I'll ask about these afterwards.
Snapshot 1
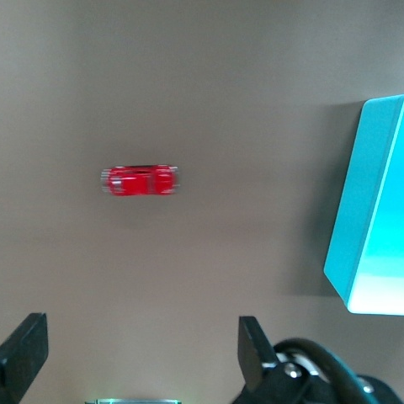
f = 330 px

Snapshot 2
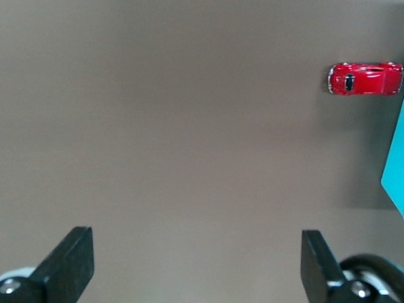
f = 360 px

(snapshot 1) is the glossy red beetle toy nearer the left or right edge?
left
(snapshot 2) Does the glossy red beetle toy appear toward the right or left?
right
